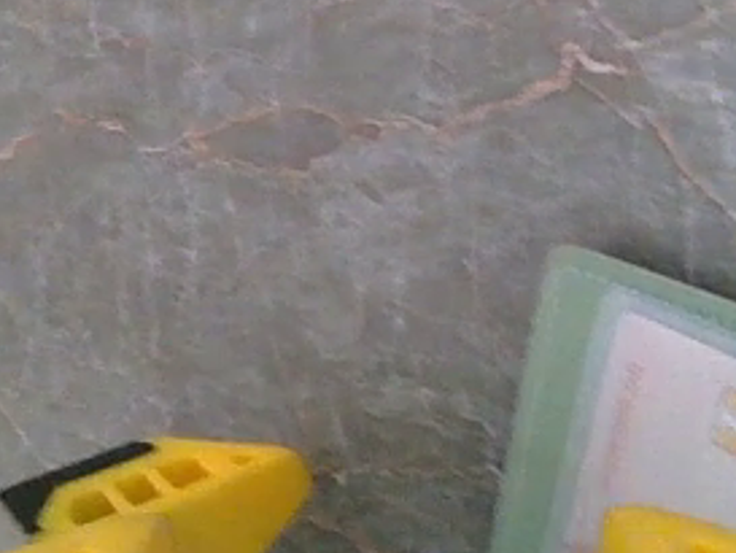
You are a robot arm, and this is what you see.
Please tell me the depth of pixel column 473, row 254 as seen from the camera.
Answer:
~229 mm
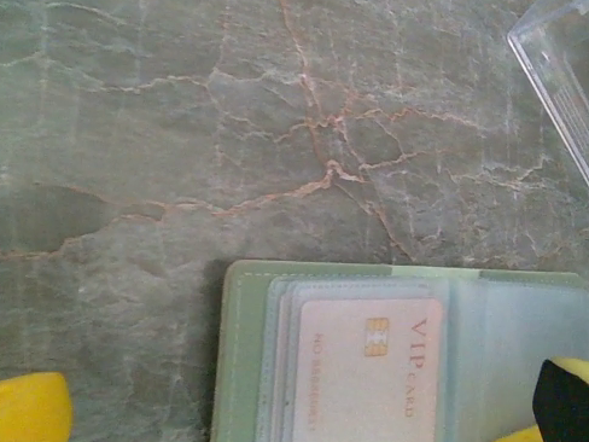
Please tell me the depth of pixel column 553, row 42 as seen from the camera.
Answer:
~200 mm
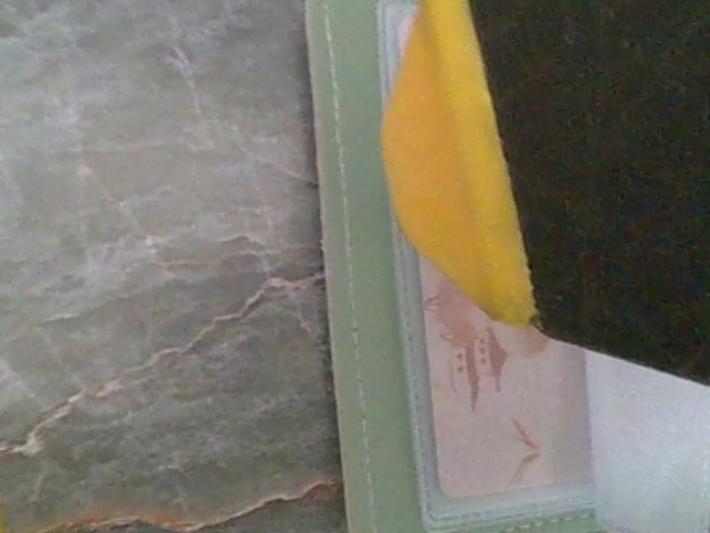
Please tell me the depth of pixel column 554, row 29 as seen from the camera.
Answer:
~61 mm
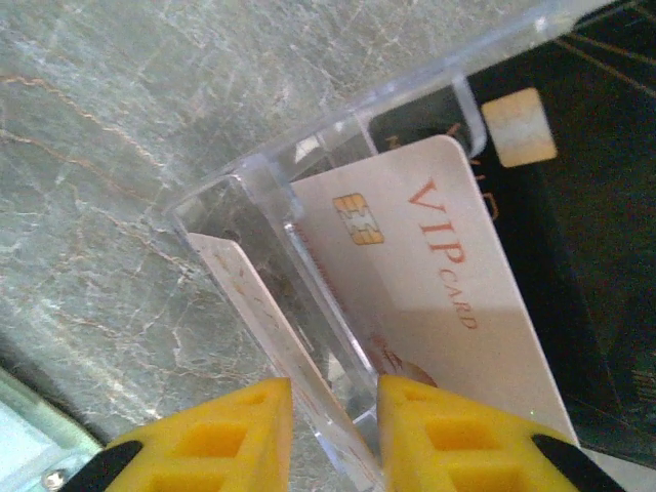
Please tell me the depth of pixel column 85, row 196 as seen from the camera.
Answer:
~111 mm
